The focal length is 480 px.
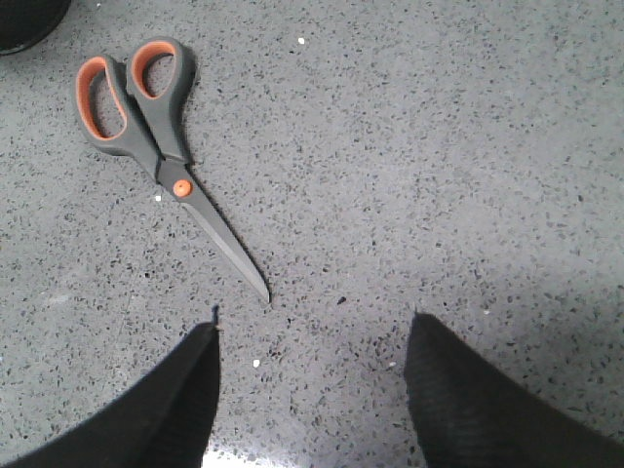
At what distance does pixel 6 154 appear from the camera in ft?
1.013

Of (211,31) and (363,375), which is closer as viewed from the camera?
(363,375)

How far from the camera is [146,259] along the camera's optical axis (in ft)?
0.847

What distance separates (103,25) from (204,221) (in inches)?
7.19

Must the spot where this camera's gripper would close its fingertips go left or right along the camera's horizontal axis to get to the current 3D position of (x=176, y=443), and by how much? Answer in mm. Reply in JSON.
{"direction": "left", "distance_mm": 24}

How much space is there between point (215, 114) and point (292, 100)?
4.7cm

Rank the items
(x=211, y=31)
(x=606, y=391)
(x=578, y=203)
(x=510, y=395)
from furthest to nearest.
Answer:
(x=211, y=31)
(x=578, y=203)
(x=606, y=391)
(x=510, y=395)

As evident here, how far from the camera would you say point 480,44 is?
0.865ft

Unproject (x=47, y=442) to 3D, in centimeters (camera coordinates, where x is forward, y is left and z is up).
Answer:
(23.3, 13.0, -10.6)

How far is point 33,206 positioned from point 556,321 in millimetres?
288

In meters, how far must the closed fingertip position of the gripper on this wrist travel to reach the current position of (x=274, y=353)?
0.113

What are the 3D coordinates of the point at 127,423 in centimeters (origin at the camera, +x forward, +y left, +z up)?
(7.3, 2.8, -3.0)

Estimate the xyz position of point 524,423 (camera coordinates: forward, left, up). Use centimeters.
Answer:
(7.0, -3.0, -2.9)

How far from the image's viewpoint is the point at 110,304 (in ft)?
0.829

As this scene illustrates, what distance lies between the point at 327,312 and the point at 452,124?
0.117 m

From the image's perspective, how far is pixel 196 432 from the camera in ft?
0.300

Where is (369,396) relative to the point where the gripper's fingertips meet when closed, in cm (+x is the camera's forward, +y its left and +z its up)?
(9.2, -2.3, -4.3)

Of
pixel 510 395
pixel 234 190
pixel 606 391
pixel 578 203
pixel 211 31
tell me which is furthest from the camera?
pixel 211 31

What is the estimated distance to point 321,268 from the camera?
0.235m

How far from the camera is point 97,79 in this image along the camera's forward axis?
1.037 feet

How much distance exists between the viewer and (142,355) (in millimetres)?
238

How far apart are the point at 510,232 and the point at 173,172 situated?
179mm

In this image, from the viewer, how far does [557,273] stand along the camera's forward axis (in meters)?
0.212

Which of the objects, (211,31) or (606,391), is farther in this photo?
(211,31)

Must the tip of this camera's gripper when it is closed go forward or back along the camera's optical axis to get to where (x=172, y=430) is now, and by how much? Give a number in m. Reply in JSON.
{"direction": "back", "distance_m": 0.040}

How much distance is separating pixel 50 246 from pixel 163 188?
0.073 metres
